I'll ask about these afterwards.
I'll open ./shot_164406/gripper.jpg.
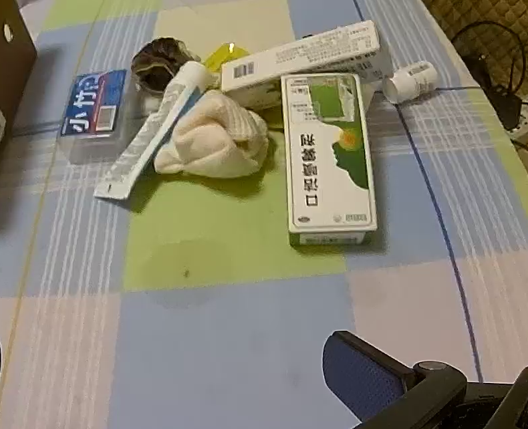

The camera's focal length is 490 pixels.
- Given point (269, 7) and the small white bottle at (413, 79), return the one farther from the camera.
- Point (269, 7), by depth.
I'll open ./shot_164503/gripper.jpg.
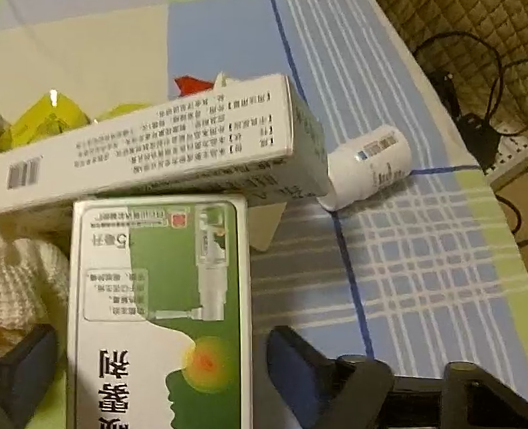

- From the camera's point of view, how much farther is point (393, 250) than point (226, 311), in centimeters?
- Depth difference is 7.9 cm.
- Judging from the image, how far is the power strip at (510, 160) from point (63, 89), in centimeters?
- Around 60.8 cm, point to point.
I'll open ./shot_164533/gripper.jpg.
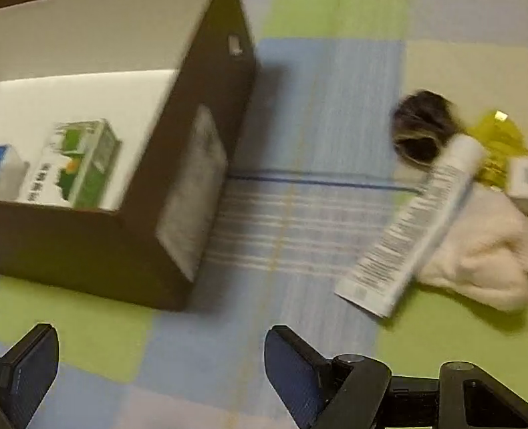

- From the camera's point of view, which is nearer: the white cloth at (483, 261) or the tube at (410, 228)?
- The white cloth, it seems.
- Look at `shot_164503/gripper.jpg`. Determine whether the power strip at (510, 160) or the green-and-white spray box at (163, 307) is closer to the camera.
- It looks like the green-and-white spray box is nearer.
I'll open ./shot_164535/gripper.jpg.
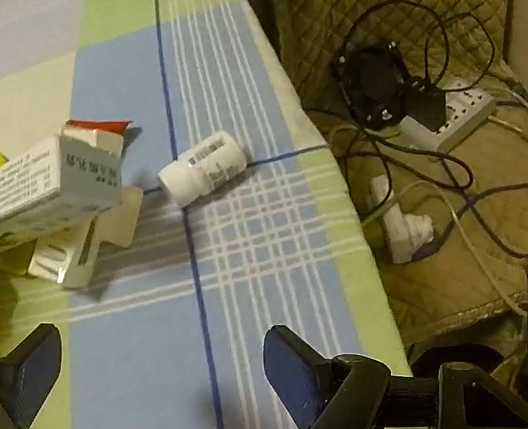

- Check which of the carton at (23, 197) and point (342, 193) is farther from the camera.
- Farther: point (342, 193)
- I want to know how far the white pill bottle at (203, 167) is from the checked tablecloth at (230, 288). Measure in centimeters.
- About 6.9 cm.
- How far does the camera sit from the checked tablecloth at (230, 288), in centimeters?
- It's roughly 25.9 cm from the lens.
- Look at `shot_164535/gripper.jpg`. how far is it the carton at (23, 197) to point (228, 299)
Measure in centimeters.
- I'd say 11.5 cm.
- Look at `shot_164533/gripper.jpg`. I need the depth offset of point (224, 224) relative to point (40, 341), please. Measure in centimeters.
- Around 25.0 cm deeper.
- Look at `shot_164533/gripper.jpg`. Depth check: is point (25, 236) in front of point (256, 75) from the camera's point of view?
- Yes.
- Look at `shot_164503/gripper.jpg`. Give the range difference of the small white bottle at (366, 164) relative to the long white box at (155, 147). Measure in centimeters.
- 7.3 cm more distance.
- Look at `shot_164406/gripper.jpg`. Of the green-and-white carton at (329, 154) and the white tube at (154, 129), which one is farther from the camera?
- The white tube, by depth.
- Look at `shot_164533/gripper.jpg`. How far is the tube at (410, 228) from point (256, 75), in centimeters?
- Straight line: 21.3 cm.
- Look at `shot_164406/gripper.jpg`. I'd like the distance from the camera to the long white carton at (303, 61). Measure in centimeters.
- That's 34.3 cm.
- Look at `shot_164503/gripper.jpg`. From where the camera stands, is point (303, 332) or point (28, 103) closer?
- Point (303, 332) is in front.
